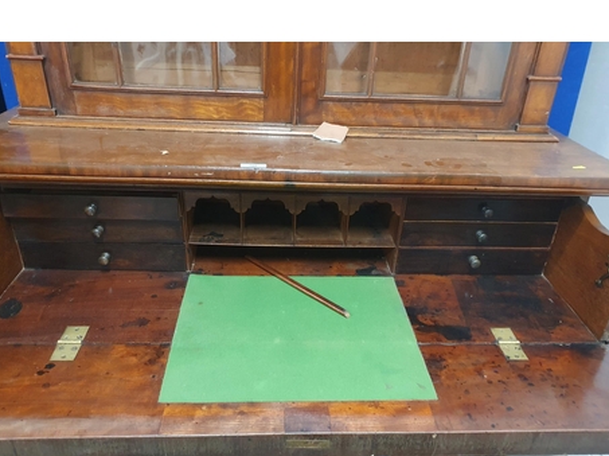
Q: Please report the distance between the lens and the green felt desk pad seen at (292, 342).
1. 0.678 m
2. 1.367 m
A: 2
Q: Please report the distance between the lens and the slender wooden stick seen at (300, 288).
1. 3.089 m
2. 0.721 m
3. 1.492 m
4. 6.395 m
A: 3
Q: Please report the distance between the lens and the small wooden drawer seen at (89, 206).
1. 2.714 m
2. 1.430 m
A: 2
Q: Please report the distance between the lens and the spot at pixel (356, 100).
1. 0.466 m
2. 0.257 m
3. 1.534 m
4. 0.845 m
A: 3
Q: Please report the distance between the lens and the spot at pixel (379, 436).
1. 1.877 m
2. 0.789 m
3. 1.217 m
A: 3
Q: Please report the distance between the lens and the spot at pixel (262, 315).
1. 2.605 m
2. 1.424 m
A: 2
